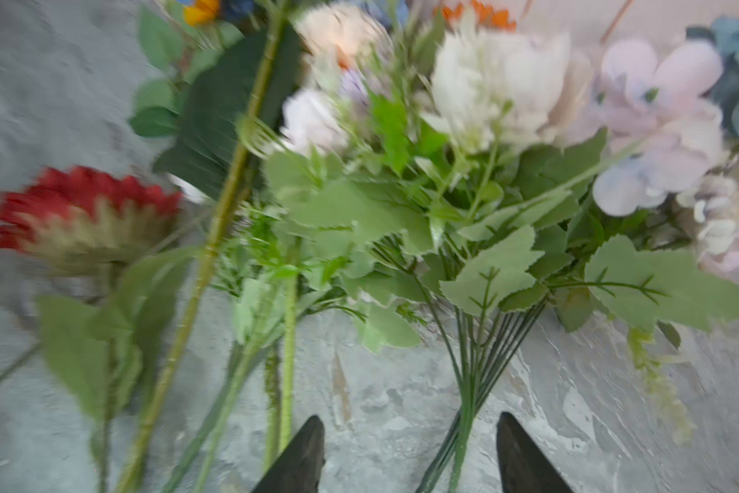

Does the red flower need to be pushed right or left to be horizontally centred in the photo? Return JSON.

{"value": "right"}

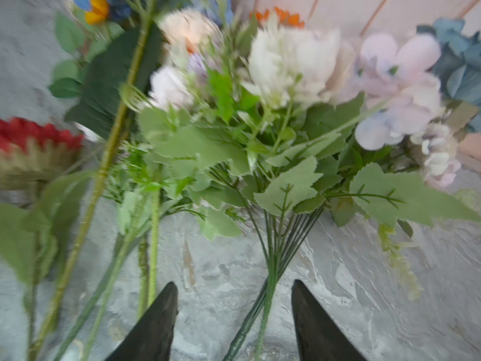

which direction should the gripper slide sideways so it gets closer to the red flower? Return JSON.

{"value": "left"}

